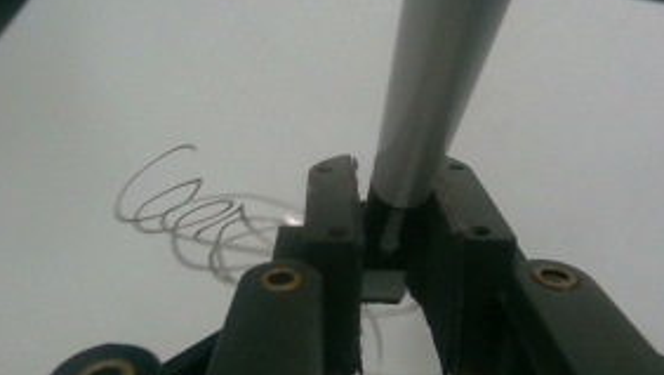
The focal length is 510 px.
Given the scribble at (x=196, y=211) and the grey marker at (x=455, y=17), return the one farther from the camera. The more distant is the scribble.
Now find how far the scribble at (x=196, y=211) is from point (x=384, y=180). Close to 11.5 centimetres.
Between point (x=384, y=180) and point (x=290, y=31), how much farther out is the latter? Point (x=290, y=31) is 12.4 centimetres farther back.
